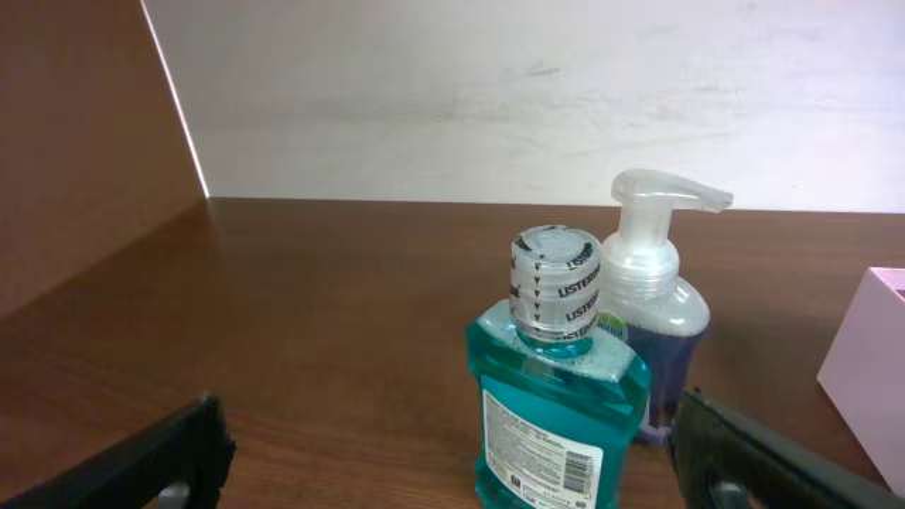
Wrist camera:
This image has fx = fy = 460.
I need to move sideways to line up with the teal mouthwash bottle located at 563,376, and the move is 4.1 centimetres right.
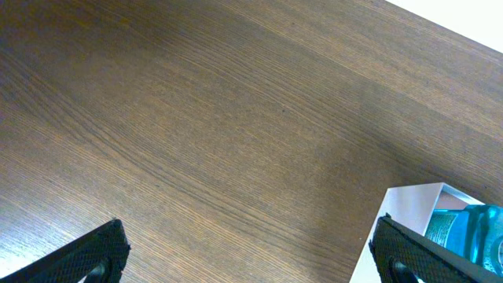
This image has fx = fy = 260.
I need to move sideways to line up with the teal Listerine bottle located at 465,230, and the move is 19.1 centimetres right.
